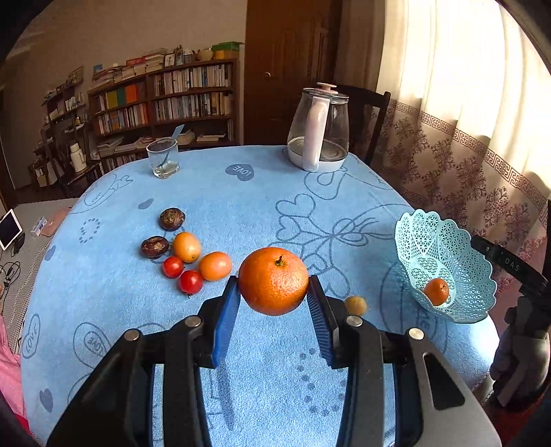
- How far away does the light blue lattice basket at <444, 241> sit from the point where this was shot? [centimetres] Answer in JSON.
- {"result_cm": 29.0}
- Find the distance between the small yellowish fruit at <355, 305> and the camera. [centimetres] Answer in JSON.
- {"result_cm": 21.1}
- I want to know how far the surface at <297, 336> is from the camera. [centimetres] Answer in JSON.
- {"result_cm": 20.4}
- What distance separates the dark chair at <377, 129> from the camera? [centimetres] Answer in JSON.
- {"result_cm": 101.4}
- Where along the depth axis is the large orange tangerine at <273, 280>, counting from the camera? [centimetres] Answer in JSON.
- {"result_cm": 10.0}
- In the actual world, the small yellowish fruit at <355, 305> is how far from the light blue lattice basket at <444, 241>? [centimetres] Answer in JSON.
- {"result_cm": 24.0}
- Estimate depth: the small tangerine at <436, 291>. [centimetres] Answer in JSON.
- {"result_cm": 21.0}
